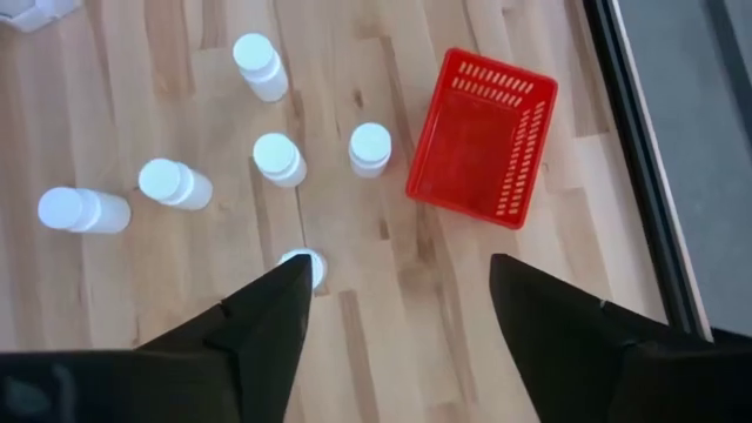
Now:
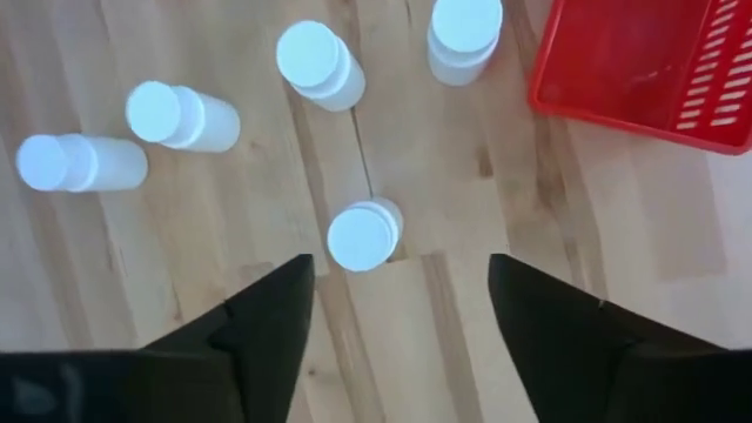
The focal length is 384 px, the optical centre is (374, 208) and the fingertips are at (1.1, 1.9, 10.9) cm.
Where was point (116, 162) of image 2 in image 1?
[112, 212]
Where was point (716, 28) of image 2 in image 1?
[513, 156]
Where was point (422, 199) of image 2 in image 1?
[341, 251]
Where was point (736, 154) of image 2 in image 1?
[516, 229]
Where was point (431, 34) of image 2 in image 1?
[350, 148]
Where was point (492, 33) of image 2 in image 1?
[387, 150]
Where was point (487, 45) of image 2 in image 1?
[384, 156]
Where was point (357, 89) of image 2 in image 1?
[301, 174]
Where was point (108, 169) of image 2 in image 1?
[106, 217]
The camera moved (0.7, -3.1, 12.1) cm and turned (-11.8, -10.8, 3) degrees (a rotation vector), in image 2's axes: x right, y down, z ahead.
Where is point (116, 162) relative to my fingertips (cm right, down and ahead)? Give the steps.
Match in image 1: (112, 212)
Lens distortion: small
Without the rotation = (112, 212) rotated by (11.8, 10.8, -3) degrees = (203, 146)
Shift in x = 203 - 116 = 87 px
Pixels from centre = 203 - 374 = -171 px
Depth = (focal length * move right - pixels from centre * move ahead) / shift = (384 * 0.7 - (-171) * 12.1) / 87 = (268.8 - (-2069.1)) / 87 = 2337.9 / 87 = 26.9 cm
Right of the camera = (x - centre x) * depth / focal length = (116 - 374) * 26.9 / 384 = -18.1 cm
Down from the camera = (y - centre y) * depth / focal length = (162 - 208) * 26.9 / 384 = -3.2 cm
Offset = (right, down, depth) - fingertips = (-18.1, -3.2, 26.9) - (1.1, 1.9, 10.9) = (-19.2, -5.1, 16.0) cm
Would closing now pinch that exact spot? no
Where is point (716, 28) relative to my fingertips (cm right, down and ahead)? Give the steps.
Match in image 1: (513, 156)
Lens distortion: small
Without the rotation = (513, 156) rotated by (11.8, 10.8, -3) degrees = (608, 52)
Shift in x = 608 - 716 = -108 px
Pixels from centre = 608 - 374 = 234 px
Depth = (focal length * move right - pixels from centre * move ahead) / shift = (384 * 0.7 - 234 * 12.1) / (-108) = (268.8 - 2831.4) / (-108) = -2562.6 / (-108) = 23.7 cm
Right of the camera: about 21.4 cm
Down from the camera: about -11.2 cm
Offset = (right, down, depth) - fingertips = (21.4, -11.2, 23.7) - (1.1, 1.9, 10.9) = (20.3, -13.1, 12.8) cm
Would closing now pinch that exact spot? no
